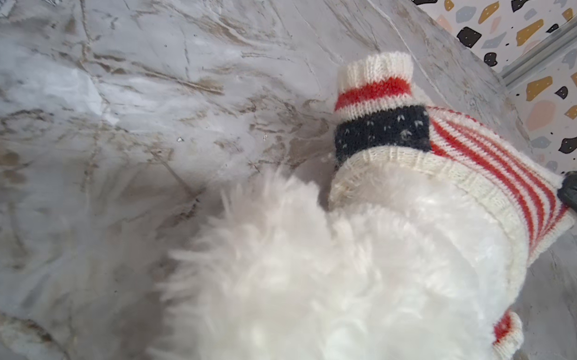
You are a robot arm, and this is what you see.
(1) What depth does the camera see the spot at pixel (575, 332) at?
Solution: About 39.8 cm.
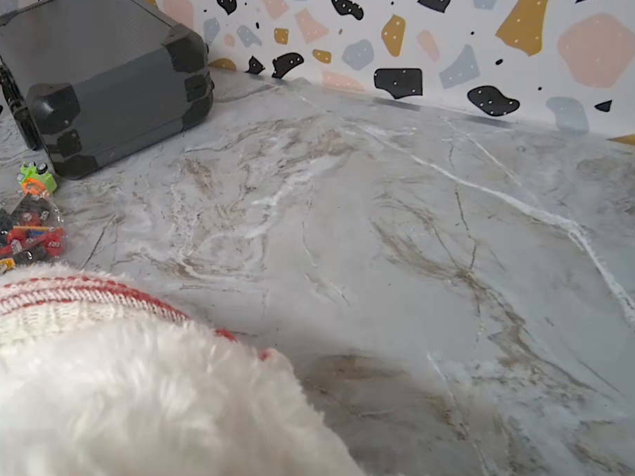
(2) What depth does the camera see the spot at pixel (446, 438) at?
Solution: About 32.3 cm.
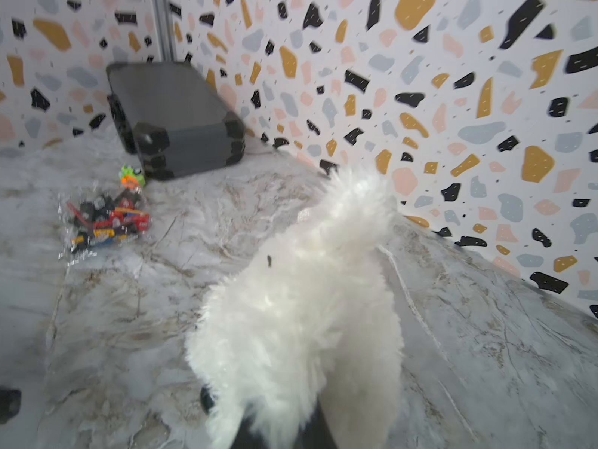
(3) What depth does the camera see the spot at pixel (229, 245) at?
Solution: About 43.2 cm.
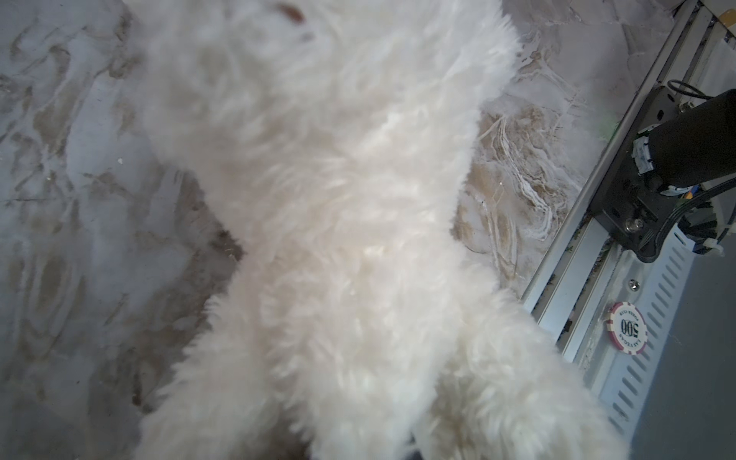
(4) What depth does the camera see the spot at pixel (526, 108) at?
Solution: About 25.6 cm.
